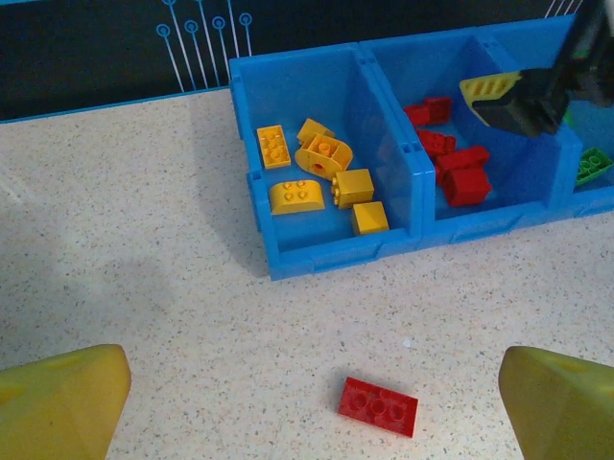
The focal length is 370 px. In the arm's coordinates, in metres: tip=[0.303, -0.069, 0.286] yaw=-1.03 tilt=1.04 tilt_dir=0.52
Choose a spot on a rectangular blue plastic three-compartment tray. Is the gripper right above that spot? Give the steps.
Rectangular blue plastic three-compartment tray: pixel (352, 86)
Spot straight below the gripper: (302, 437)
Error right in the picture ≈ 0.054 m
Error up in the picture ≈ 0.363 m
Picture right, in the arm's axes = (cos(yaw), sin(yaw)) = (cos(-1.03), sin(-1.03)) = (0.515, -0.857)
Picture up, in the arm's axes = (-sin(yaw), cos(yaw)) = (0.857, 0.515)
Move = error right × picture right + error up × picture up = 0.054 × (0.515, -0.857) + 0.363 × (0.857, 0.515) = (0.339, 0.141) m
New position = tip + move = (0.303, -0.069) + (0.339, 0.141) = (0.642, 0.072) m
Length of the move = √(0.339² + 0.141²) = 0.367 m
Lined up (within 0.02 m)? 0.367 ≥ 0.02, so no
